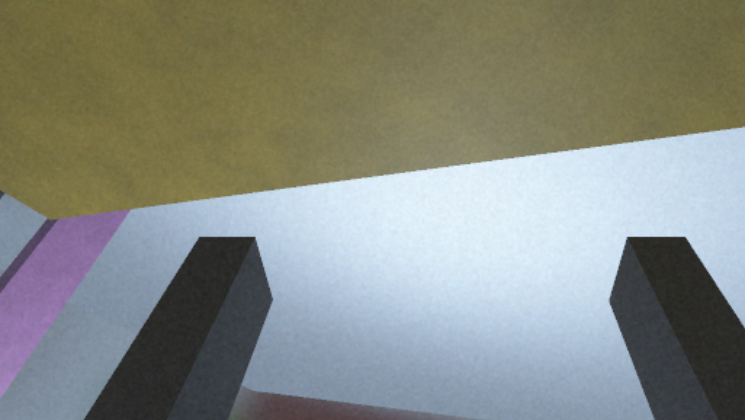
Query: How far away is the point at (562, 67) from the hand's fingertips?
Result: ~21.6cm
Query: Determine how far the end effector tips are from the point at (539, 116).
Result: ~23.7cm
